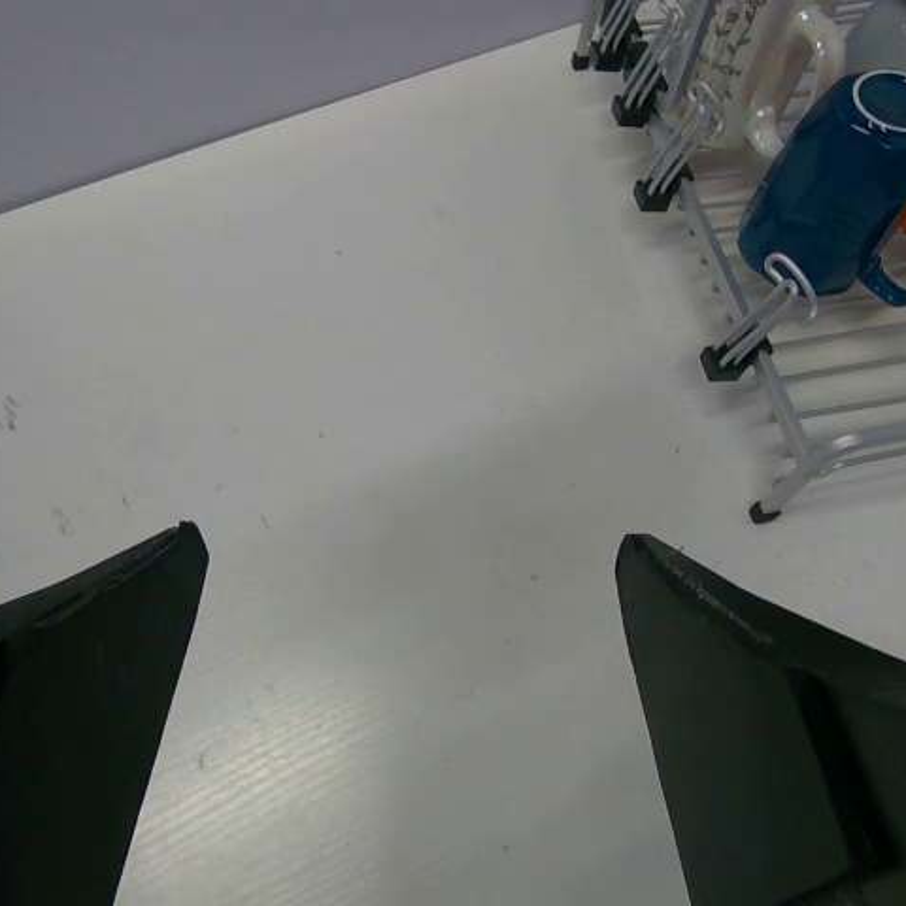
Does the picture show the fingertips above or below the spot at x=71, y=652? Above
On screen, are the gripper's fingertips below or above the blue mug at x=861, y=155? Below
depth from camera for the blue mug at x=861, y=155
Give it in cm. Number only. 38.3
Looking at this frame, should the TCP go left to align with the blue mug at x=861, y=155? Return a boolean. False
